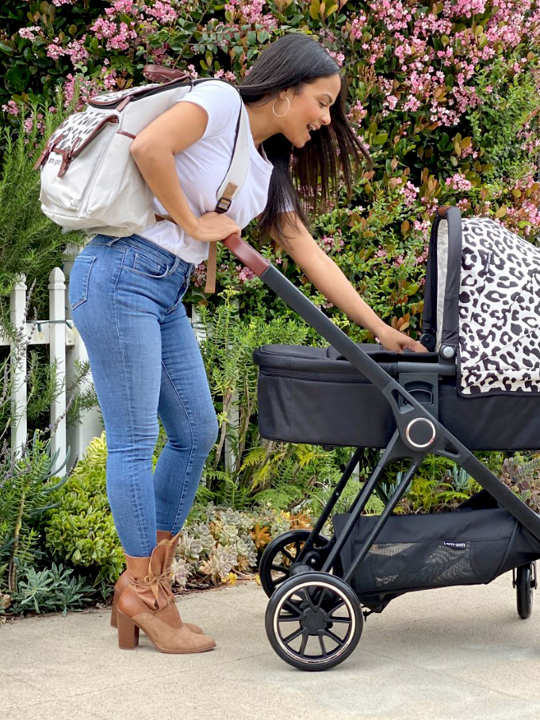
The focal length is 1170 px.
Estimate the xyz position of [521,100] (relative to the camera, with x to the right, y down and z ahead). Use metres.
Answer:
(1.13, -1.17, 5.19)

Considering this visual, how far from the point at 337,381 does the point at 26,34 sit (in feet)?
7.65

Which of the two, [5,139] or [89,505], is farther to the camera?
[5,139]

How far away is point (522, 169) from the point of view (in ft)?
17.5

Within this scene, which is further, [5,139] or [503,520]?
[5,139]

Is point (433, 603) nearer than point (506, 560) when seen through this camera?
No

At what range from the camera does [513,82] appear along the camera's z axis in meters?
5.22

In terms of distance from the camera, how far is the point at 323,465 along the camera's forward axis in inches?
190

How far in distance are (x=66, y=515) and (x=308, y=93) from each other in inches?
65.2

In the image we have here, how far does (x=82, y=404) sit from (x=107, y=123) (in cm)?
144

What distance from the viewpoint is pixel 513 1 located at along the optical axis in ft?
16.9

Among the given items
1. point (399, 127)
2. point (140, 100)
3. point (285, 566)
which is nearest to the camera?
point (140, 100)

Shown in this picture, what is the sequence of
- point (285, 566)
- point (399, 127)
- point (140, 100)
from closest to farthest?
1. point (140, 100)
2. point (285, 566)
3. point (399, 127)

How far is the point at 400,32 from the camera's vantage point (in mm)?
4945

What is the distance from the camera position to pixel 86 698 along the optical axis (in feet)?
9.94

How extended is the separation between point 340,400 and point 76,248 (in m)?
1.57

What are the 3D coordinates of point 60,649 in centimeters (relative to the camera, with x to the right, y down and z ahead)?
(-61, 85, 347)

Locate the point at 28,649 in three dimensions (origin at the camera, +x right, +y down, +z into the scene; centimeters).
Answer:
(-71, 85, 346)

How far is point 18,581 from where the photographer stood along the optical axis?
3.91m

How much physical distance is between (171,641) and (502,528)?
102 cm

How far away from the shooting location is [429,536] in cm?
337

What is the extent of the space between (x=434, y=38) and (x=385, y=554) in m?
2.57

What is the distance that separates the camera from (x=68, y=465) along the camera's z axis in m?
4.35
